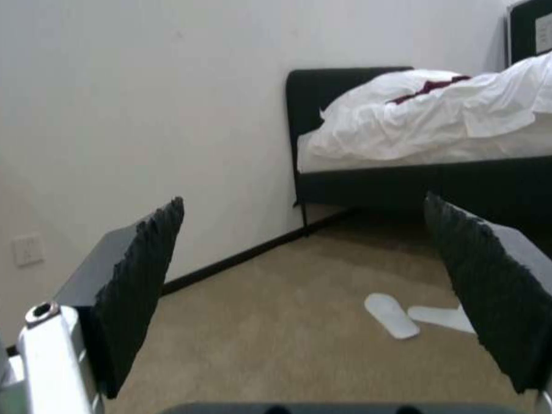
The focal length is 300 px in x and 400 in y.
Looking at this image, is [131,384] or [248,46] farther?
[248,46]

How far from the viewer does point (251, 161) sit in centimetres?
178.9

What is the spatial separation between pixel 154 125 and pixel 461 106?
1346 millimetres

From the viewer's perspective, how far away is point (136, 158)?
144.3cm

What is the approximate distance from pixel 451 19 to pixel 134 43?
2.941 meters

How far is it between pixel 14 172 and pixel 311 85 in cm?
155.0

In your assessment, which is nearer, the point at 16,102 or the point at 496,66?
the point at 16,102

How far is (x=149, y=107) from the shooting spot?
4.832 feet

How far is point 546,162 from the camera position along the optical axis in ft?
2.838

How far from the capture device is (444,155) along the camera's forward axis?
1110 mm

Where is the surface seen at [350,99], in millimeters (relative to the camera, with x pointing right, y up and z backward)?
(441, 472, -1723)

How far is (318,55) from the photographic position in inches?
78.94

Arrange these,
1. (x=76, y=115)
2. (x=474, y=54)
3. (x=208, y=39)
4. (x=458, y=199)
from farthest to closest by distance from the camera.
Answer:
(x=474, y=54)
(x=208, y=39)
(x=76, y=115)
(x=458, y=199)

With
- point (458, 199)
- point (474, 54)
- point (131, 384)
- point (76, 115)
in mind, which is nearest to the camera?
point (131, 384)

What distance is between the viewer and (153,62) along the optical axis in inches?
58.09

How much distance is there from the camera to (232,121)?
1.716 metres

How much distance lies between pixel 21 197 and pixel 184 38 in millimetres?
904

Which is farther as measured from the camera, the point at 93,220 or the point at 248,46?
the point at 248,46

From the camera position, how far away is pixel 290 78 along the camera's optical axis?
73.95 inches

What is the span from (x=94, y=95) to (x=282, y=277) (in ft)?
3.495

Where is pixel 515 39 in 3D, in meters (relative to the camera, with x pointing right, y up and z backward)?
(2.749, 1.441, -3.310)

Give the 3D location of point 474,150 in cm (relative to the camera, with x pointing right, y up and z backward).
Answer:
(70.0, 14.8, -101.6)

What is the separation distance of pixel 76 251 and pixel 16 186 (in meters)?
0.287
